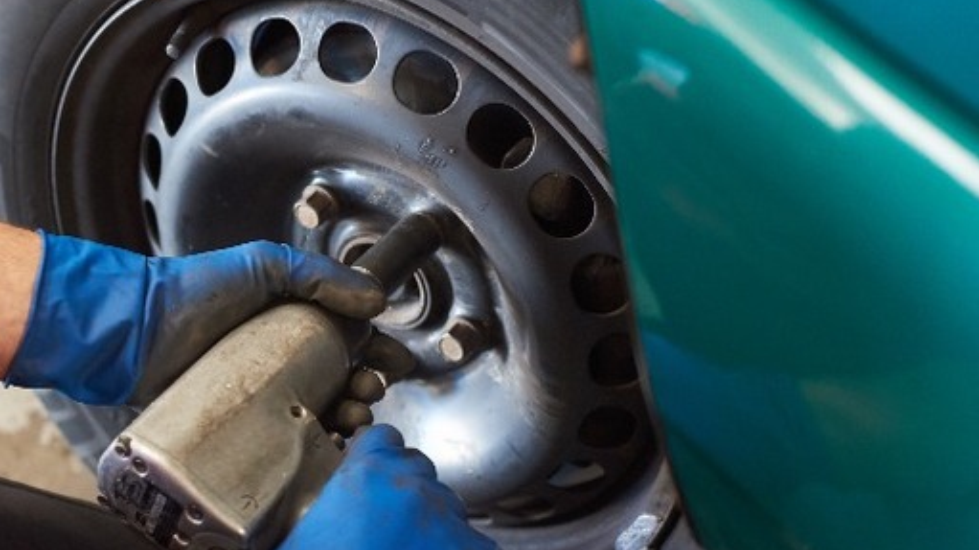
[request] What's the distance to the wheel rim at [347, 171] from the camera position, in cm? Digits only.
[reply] 108.9
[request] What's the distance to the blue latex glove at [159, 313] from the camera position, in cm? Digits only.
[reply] 102.5
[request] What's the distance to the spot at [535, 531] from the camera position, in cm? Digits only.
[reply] 114.3
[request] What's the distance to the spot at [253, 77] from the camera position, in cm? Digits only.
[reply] 107.4
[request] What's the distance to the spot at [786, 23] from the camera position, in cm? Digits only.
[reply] 80.4
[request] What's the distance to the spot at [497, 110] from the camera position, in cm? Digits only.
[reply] 102.0
